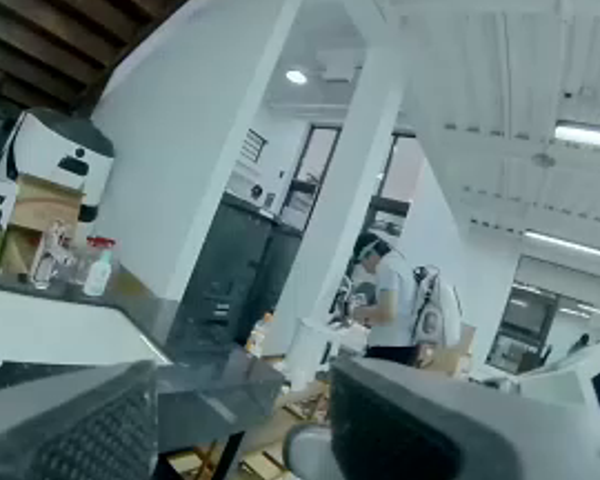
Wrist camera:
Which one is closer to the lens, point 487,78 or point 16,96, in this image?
point 16,96
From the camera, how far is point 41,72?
1.86 metres
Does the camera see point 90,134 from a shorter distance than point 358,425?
no
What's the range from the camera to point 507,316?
5.59 metres
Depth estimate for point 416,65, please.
2.38 metres
